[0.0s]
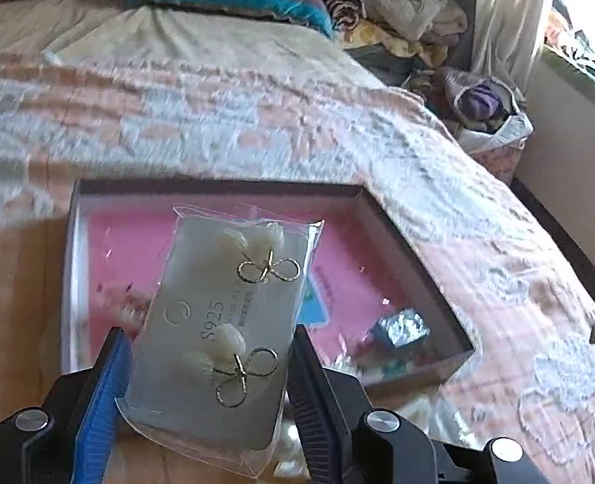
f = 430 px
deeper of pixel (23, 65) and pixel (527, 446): Pixel (23, 65)
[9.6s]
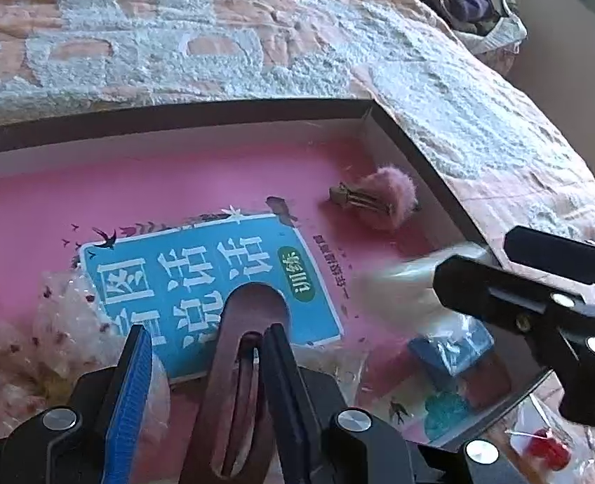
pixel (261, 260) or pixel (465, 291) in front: Pixel (465, 291)
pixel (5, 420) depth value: 12.2 cm
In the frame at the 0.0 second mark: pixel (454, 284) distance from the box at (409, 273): 7.5 cm
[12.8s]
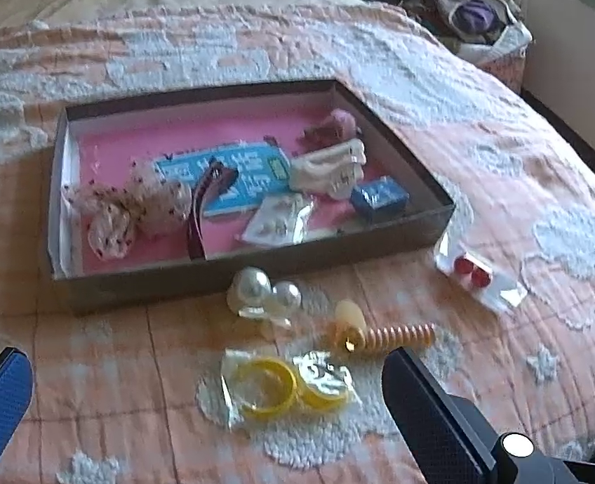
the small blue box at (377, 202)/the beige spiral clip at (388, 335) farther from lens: The small blue box
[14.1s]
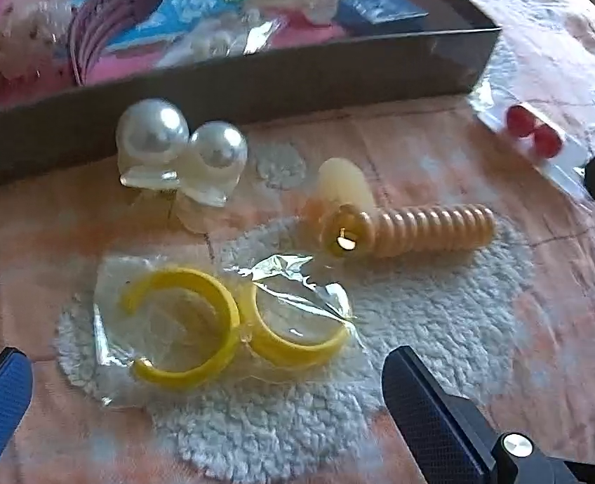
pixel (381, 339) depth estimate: 14.2 cm
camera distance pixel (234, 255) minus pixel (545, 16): -16.0 cm
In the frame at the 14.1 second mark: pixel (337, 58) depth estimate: 15.9 cm
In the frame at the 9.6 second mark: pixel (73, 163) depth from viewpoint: 22.8 cm
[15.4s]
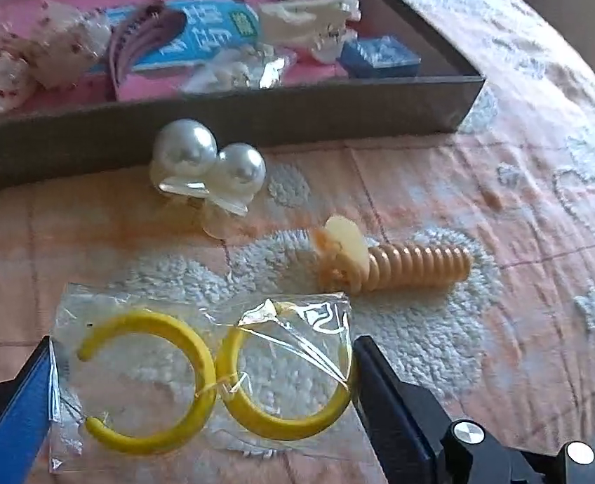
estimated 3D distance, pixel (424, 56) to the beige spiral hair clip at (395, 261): 16.4 cm
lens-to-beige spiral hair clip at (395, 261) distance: 17.6 cm
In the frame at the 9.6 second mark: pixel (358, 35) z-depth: 48.7 cm
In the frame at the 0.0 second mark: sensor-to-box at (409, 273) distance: 40.4 cm
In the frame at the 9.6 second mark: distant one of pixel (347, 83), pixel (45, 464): Pixel (347, 83)
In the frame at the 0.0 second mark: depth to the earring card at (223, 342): 10.7 cm
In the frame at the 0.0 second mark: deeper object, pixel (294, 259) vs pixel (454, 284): Pixel (454, 284)
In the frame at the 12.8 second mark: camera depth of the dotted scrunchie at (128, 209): 29.2 cm
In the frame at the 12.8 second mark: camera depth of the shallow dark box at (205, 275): 26.5 cm
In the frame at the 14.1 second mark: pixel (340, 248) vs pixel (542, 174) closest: Pixel (340, 248)
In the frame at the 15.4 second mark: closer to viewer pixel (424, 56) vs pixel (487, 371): Pixel (487, 371)
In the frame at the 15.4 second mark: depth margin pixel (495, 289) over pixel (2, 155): 5.9 cm
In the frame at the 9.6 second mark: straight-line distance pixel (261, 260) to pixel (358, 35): 37.9 cm
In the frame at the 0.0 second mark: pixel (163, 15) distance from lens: 95.9 cm
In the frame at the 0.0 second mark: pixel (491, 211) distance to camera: 59.9 cm
